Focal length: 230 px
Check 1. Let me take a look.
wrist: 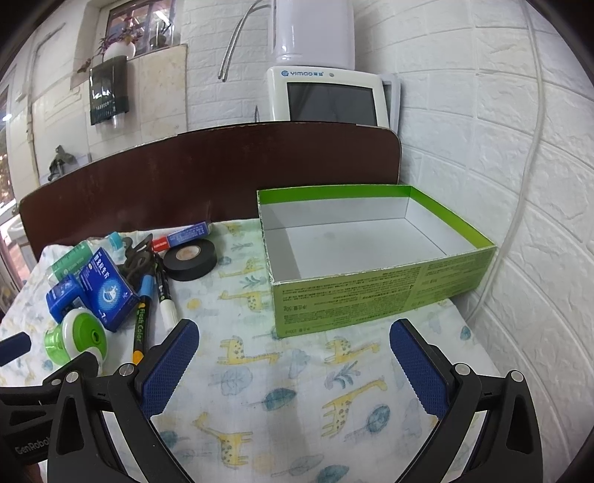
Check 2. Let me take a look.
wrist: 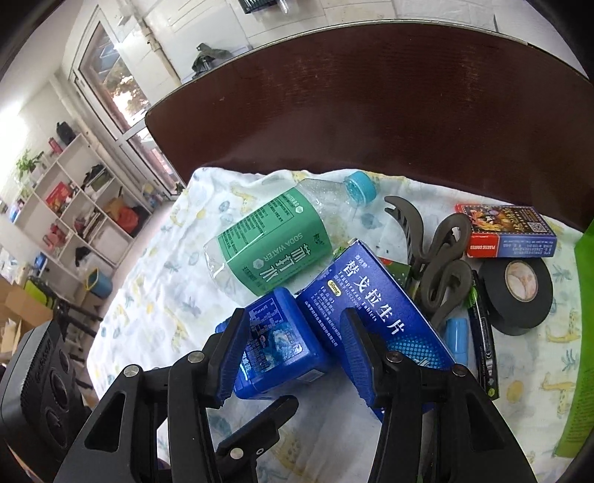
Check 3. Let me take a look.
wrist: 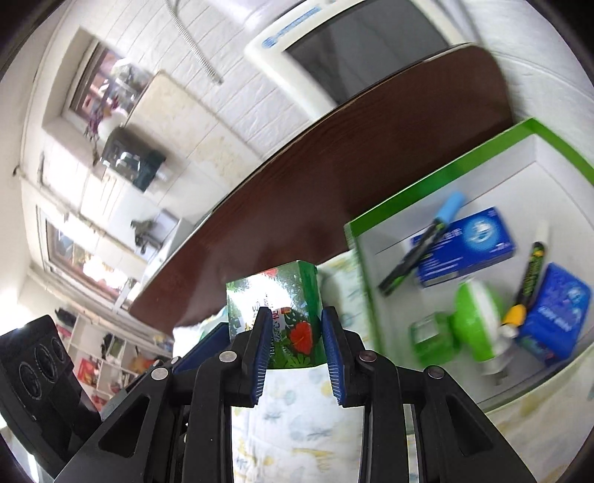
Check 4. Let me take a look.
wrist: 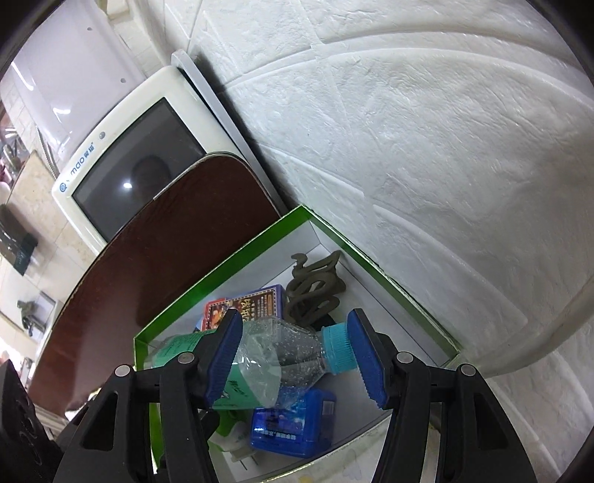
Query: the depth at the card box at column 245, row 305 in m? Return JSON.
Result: {"answer_m": 0.20}
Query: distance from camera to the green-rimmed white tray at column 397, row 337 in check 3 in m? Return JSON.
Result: {"answer_m": 0.20}
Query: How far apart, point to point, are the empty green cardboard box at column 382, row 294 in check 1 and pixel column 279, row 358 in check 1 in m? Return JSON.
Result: {"answer_m": 0.11}
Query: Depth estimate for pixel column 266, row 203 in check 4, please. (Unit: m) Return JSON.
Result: {"answer_m": 0.22}
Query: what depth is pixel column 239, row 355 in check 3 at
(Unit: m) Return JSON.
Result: {"answer_m": 0.08}
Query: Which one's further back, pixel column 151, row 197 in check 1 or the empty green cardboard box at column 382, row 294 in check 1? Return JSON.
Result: {"answer": "pixel column 151, row 197 in check 1"}
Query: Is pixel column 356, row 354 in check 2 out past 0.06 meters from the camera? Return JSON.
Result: {"answer": true}
